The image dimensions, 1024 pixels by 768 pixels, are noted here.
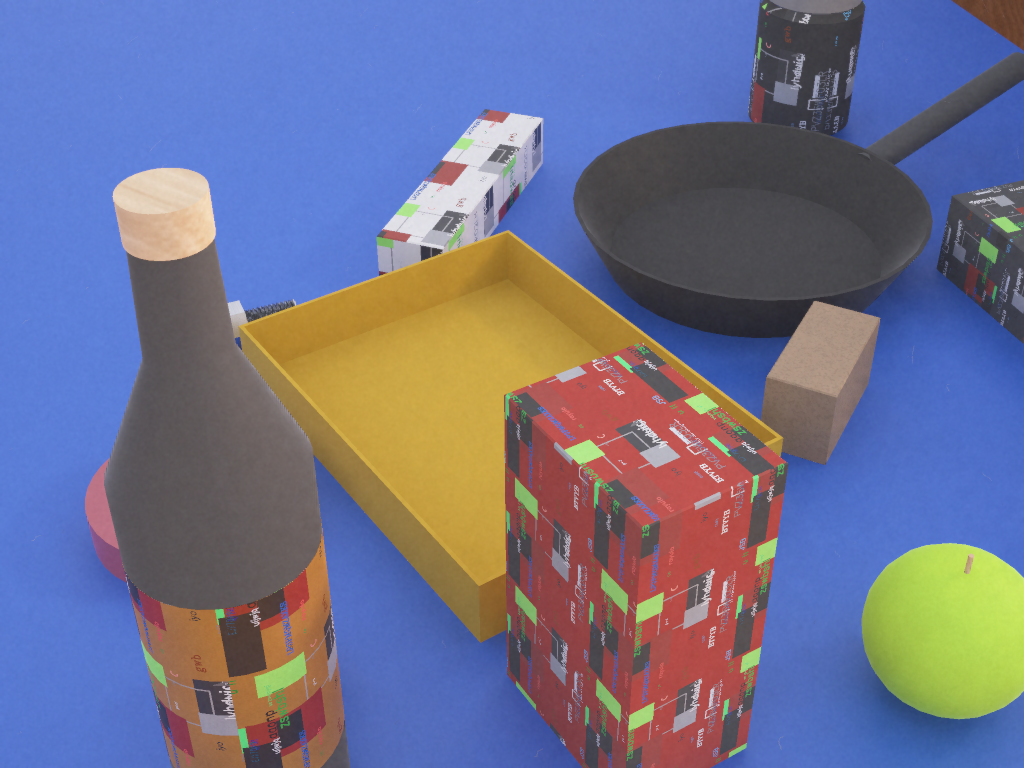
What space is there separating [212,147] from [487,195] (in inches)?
10.41

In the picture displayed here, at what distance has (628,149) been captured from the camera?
101.9 centimetres

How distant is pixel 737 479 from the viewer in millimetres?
530

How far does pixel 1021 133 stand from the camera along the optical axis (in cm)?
112.4

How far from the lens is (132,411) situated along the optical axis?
48.6cm

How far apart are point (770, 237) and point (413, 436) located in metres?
0.33

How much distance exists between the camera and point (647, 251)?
0.98 meters

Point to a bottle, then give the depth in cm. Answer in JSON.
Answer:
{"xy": [217, 512], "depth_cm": 48.4}

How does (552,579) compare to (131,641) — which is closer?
(552,579)

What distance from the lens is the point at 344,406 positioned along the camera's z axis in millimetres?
840

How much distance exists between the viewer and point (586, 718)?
24.02 inches

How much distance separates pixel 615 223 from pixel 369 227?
0.581 ft

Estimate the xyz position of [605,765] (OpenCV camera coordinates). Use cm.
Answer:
(4.1, 16.6, 60.9)

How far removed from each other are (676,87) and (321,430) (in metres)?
0.55

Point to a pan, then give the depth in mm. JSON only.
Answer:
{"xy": [765, 215], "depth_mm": 1015}

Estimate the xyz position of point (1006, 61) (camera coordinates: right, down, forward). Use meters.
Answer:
(0.374, -0.244, 1.061)

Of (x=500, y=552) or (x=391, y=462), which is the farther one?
(x=391, y=462)

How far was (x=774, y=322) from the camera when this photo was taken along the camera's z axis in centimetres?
88.1

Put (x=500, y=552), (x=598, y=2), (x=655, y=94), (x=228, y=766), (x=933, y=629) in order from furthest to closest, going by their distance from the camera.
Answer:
1. (x=598, y=2)
2. (x=655, y=94)
3. (x=500, y=552)
4. (x=933, y=629)
5. (x=228, y=766)
